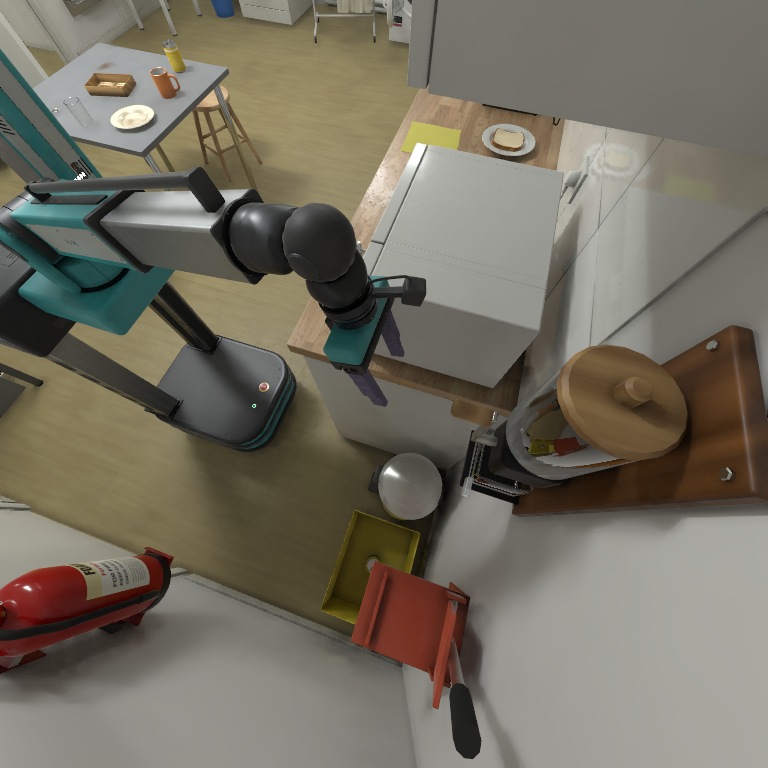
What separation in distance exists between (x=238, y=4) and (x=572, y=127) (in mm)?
5020

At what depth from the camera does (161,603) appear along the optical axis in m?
1.075

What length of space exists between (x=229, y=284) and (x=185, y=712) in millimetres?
2034

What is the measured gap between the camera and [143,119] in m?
1.559

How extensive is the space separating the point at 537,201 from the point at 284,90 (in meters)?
3.553

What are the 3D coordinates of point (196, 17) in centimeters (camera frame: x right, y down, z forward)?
(-211.3, -413.0, 360.2)

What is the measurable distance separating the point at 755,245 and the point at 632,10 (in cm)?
21.6

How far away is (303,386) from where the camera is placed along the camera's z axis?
1.796 meters

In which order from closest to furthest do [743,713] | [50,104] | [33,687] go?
[743,713], [33,687], [50,104]

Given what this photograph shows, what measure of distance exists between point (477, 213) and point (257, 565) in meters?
1.601

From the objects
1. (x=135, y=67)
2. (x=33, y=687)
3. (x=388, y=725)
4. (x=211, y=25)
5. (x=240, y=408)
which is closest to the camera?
(x=33, y=687)

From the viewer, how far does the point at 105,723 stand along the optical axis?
568 mm

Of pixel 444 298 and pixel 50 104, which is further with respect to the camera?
pixel 50 104

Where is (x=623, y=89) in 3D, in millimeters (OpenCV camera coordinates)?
(180, -222, 241)

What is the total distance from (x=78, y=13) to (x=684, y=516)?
5577mm

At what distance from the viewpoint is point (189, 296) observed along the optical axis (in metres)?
2.039

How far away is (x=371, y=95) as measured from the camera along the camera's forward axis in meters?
2.997

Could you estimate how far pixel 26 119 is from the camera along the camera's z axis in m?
0.648

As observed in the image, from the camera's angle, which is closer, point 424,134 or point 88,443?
point 424,134

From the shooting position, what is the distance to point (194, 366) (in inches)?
60.57

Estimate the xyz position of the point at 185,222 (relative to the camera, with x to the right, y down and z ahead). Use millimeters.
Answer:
(-222, -181, 357)

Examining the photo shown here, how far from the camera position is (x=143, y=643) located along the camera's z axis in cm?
82.9

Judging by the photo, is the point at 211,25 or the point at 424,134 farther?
the point at 211,25
